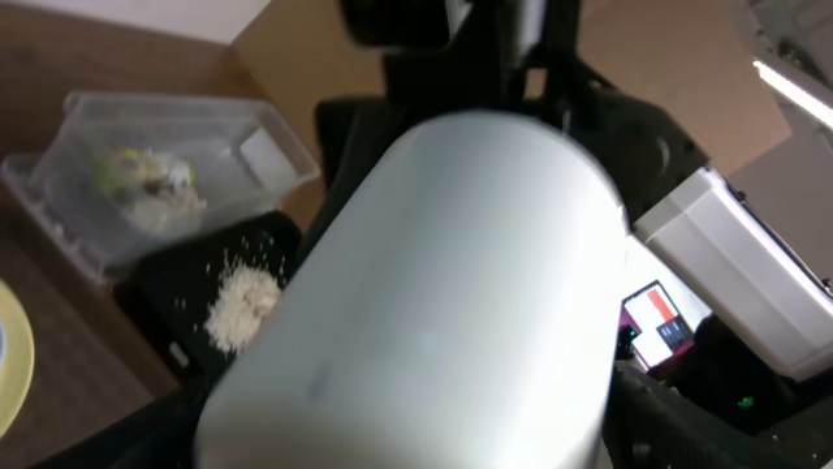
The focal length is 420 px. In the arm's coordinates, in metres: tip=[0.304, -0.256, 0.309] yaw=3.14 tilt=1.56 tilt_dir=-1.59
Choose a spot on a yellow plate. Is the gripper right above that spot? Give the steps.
Yellow plate: pixel (18, 357)
Where the gripper would land: (415, 385)
Offset right in the image ≈ -0.069 m
Offset up in the image ≈ 0.148 m
Image right, in the arm's axes = (cos(yaw), sin(yaw)) = (cos(3.14), sin(3.14)) = (-1.000, 0.002)
Image up, in the arm's axes = (-sin(yaw), cos(yaw)) = (-0.002, -1.000)
Move = offset right × image right + offset up × image up = -0.069 × (-1.000, 0.002) + 0.148 × (-0.002, -1.000) = (0.069, -0.148) m
Target = tip + move = (0.304, -0.256) + (0.069, -0.148) = (0.373, -0.404) m
Length of the move = √(0.069² + (-0.148)²) = 0.163 m
Lined up (within 0.02 m)? 0.163 ≥ 0.02, so no
